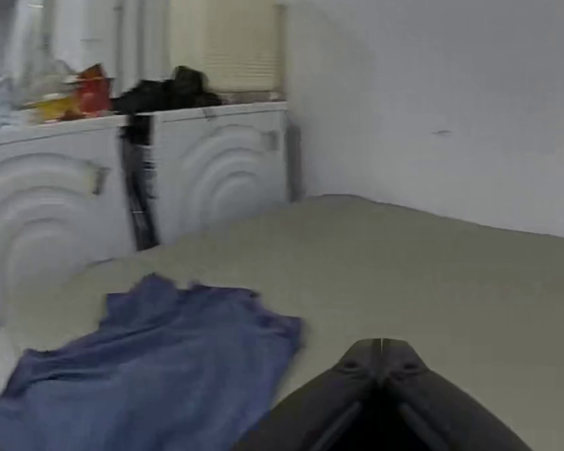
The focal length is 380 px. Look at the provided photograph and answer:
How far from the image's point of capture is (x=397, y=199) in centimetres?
126.2

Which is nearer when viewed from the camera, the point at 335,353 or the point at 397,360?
the point at 397,360

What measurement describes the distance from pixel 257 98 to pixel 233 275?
80.5 cm

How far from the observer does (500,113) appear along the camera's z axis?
923 millimetres

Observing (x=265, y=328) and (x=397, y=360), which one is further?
(x=265, y=328)

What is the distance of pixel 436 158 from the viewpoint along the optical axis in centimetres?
111.2

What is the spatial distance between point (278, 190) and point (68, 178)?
76.8cm

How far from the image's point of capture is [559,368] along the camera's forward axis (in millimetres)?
402

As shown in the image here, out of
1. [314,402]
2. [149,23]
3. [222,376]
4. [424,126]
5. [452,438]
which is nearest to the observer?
[452,438]

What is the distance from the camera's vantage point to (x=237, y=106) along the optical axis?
120.6cm

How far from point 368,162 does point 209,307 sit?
0.852m

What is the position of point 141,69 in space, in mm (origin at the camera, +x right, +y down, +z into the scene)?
(-747, -746, 1740)

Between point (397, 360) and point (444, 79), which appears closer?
point (397, 360)

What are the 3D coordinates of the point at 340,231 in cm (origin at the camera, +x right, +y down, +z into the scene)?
(15.7, 1.7, 101.1)

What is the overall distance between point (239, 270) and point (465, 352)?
49.7 cm

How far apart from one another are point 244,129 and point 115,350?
874mm

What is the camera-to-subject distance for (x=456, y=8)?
3.017 ft

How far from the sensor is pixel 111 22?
1572 mm

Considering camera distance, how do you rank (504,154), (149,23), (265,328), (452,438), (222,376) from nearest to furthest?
(452,438), (222,376), (265,328), (504,154), (149,23)

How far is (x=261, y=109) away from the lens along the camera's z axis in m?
1.281

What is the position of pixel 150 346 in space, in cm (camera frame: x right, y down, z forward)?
(-21.8, 19.3, 57.7)

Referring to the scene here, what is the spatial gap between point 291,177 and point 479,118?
0.845m

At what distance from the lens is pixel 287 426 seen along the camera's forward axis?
0.244 ft
